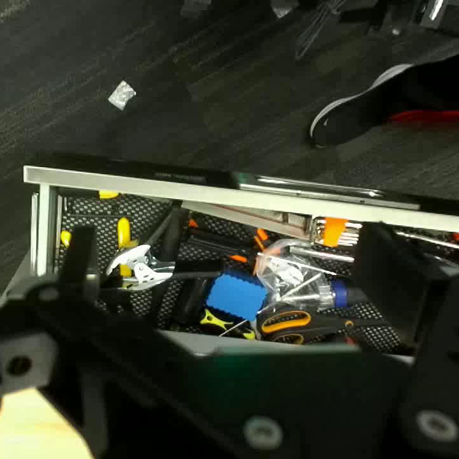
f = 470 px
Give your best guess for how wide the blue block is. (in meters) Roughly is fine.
0.06

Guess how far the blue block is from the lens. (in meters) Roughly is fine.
0.55

